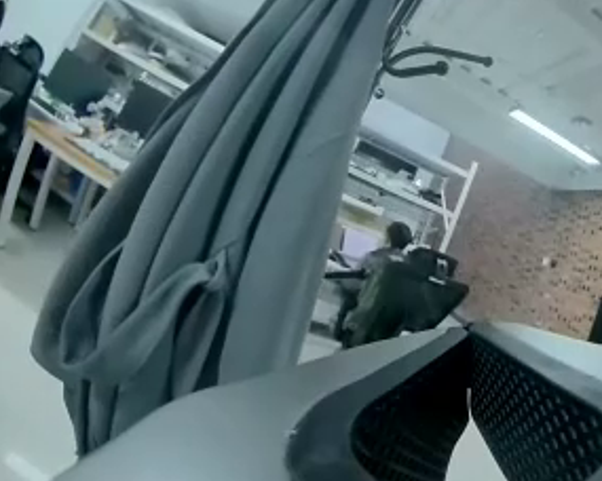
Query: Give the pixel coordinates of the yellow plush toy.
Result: I don't see the yellow plush toy anywhere in the frame.
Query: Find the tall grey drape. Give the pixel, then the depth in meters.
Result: x=262, y=182, 0.26 meters
